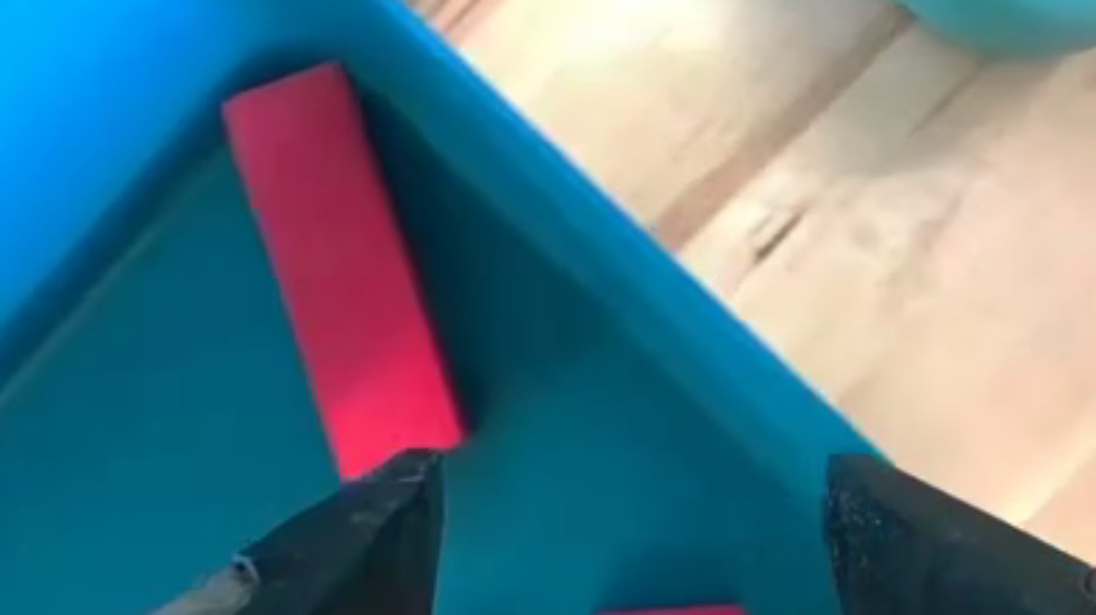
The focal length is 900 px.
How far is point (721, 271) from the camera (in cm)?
18.1
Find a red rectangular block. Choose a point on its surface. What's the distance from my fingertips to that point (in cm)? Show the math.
Where the fingertips would meet: at (652, 497), depth ~ 11.0 cm
Red rectangular block: at (304, 160), depth ~ 16.6 cm
Ahead = object depth - fingertip depth = 16.6 - 11.0 = 5.6 cm
Right of the fingertips ~ -5.9 cm
Down from the fingertips ~ -5.2 cm
Total distance = sqrt(ahead**2 + right**2 + down**2) = sqrt(5.6**2 + (-5.9)**2 + (-5.2)**2) = 9.7 cm
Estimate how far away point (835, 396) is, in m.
0.18
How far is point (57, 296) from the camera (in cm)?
17.8
